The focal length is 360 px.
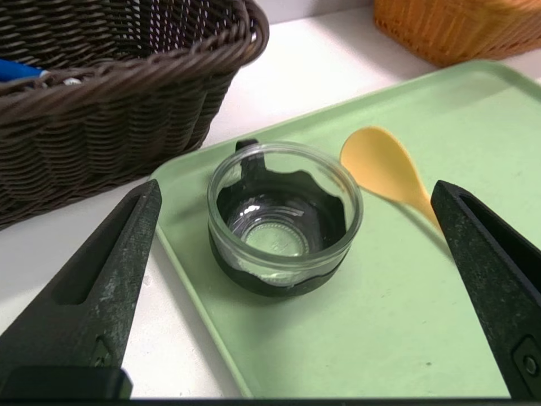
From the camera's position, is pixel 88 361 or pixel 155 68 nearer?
pixel 88 361

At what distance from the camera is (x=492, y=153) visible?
296 millimetres

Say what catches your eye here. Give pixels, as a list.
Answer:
- glass jar (283, 220)

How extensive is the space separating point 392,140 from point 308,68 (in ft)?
0.517

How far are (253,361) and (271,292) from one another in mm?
34

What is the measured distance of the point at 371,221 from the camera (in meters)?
0.238

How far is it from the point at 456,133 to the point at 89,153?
28.1 centimetres

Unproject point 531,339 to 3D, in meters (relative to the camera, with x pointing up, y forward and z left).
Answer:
(-0.028, 0.075, -0.054)

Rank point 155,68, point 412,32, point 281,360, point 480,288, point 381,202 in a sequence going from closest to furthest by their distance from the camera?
point 480,288
point 155,68
point 281,360
point 381,202
point 412,32

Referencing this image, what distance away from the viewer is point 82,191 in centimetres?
21.8

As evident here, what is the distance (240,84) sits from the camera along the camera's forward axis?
0.328 m

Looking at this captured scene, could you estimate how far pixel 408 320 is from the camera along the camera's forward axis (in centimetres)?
19.8

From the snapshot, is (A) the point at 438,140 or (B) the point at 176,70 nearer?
(B) the point at 176,70

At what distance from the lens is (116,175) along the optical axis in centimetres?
22.2

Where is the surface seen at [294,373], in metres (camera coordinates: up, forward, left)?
(-0.081, 0.174, -0.011)

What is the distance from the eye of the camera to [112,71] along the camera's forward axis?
0.149 meters

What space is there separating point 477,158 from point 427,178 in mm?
56

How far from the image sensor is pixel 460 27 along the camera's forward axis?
333 mm
